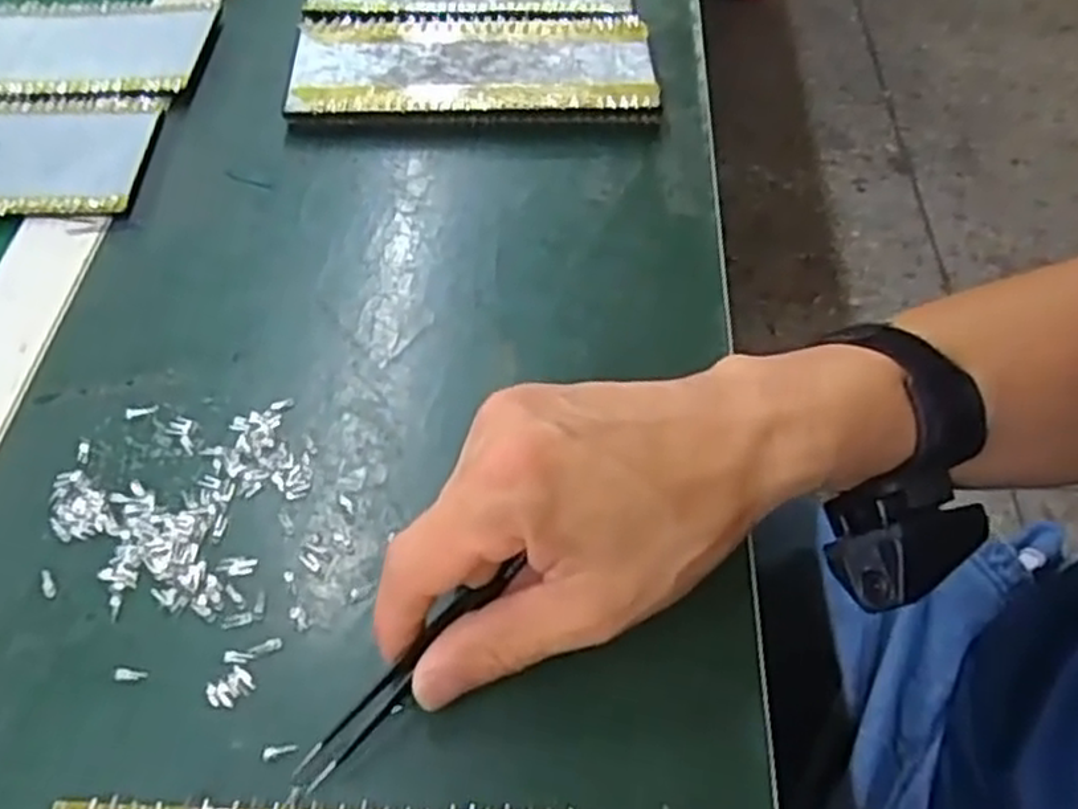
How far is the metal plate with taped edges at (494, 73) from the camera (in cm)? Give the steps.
Opposite edges: (290, 71), (654, 68)
True size: about 20.7 cm
Size in the image = sqrt((654 - 290)^2 + (71 - 68)^2) = 364 px
Focal length: about 900 px
Distance from the camera = focal length * true size / size in the image = 900 * 20.7 / 364 = 51.2 cm
